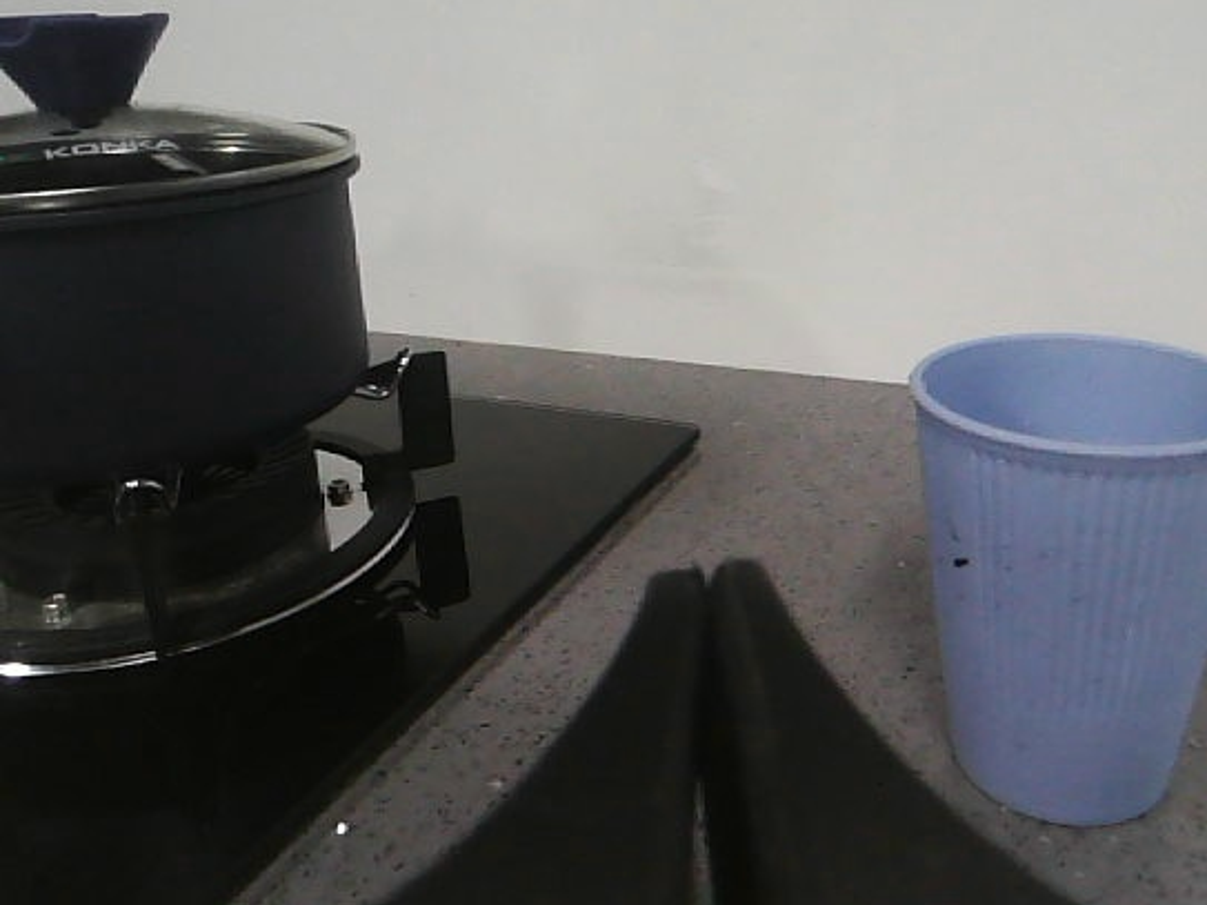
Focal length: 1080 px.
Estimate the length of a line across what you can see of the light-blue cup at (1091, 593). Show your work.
Real size ~ 12.3 cm
Edge pixels: (1091, 336), (1091, 823)
Size in pixels = 823 - 336 = 487 px
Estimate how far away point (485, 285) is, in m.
0.654
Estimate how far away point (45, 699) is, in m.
0.326
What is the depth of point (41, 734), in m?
0.310
